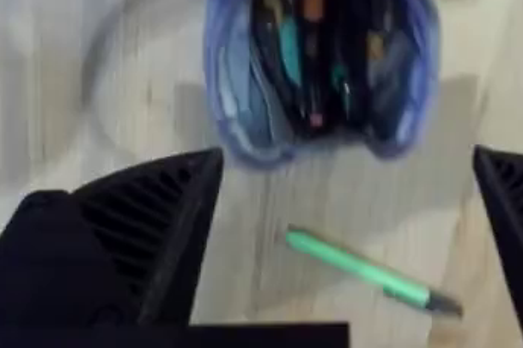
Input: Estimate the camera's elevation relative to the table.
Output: 33.5 centimetres
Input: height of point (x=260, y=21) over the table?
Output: 3.3 centimetres
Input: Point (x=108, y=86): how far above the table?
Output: 0.0 centimetres
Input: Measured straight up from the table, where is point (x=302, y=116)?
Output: 4.2 centimetres
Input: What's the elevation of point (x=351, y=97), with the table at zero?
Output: 4.3 centimetres
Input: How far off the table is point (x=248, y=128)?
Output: 6.4 centimetres
